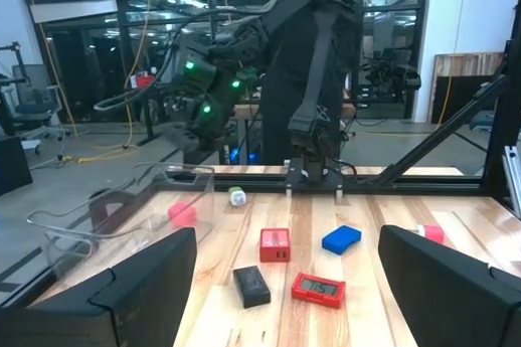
How wide do my fingers need to spread to hold the red block seen at x=275, y=236?
A) 7.9 cm
B) 4.5 cm
C) 1.5 cm
D) 2.6 cm
B
Depth-wise, which is further back, the digital display seen at x=324, y=288 or the blue block seen at x=344, y=236?
A) the digital display
B) the blue block
B
Checking: how far is the red block seen at x=275, y=236 from my camera right now?
A) 50.9 cm
B) 99.8 cm
C) 195.7 cm
A
